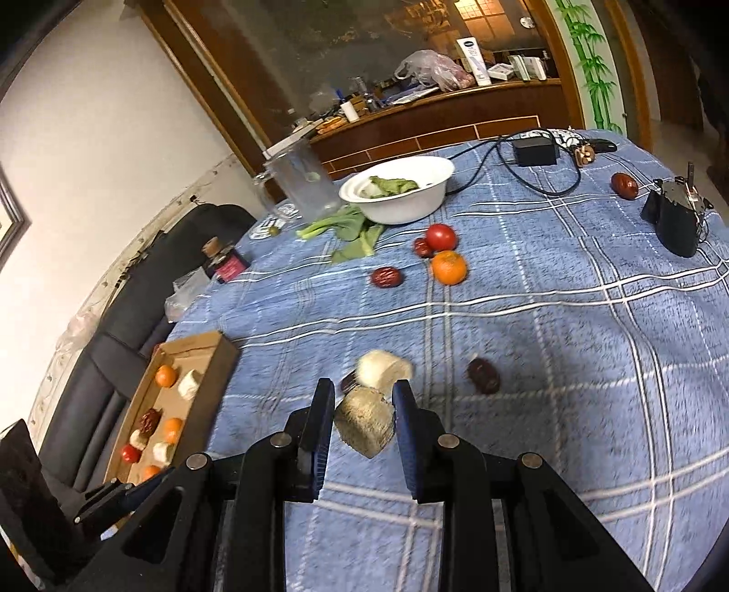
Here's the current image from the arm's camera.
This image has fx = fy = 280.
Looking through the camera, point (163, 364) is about 385 mm away.
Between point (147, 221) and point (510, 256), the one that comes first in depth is point (510, 256).
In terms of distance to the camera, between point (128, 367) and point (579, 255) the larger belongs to point (128, 367).
